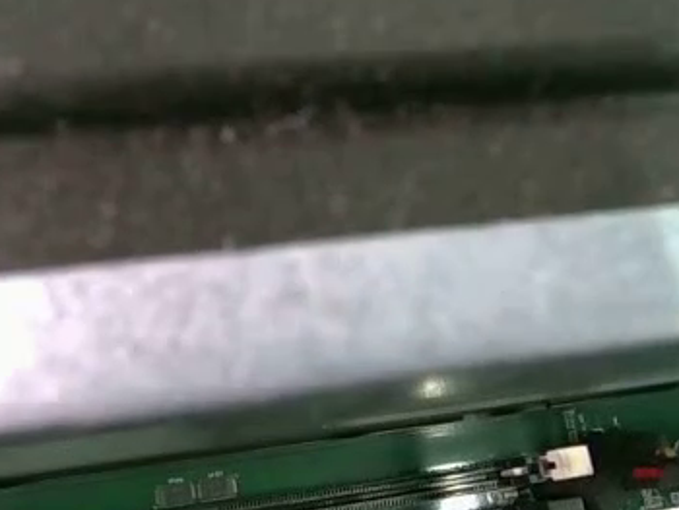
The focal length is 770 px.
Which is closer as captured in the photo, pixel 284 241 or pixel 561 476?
pixel 284 241

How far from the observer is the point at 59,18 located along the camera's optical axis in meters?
0.03

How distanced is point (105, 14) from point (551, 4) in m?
0.02

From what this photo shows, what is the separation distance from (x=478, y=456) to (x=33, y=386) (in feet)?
0.54

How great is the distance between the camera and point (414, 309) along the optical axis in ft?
0.09

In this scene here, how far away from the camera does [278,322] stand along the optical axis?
1.02 inches

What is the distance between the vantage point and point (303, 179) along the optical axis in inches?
1.09

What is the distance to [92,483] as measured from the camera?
0.16 m

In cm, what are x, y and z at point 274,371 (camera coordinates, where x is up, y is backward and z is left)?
(-0.4, -2.5, 0.2)

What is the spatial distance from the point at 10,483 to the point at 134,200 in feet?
0.50

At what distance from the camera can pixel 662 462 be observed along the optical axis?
0.16 meters

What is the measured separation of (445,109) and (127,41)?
0.01m

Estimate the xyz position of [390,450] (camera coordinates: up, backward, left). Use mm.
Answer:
(-45, -174, -12)

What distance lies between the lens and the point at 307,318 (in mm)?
26

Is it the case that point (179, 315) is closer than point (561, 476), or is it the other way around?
point (179, 315)

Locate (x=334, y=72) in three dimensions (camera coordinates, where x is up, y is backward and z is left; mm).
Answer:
(7, -28, 0)

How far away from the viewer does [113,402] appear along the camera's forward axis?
2.4cm

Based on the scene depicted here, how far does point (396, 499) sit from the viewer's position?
0.17 metres

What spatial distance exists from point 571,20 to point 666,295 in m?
0.01

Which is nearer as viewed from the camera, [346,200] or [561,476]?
[346,200]
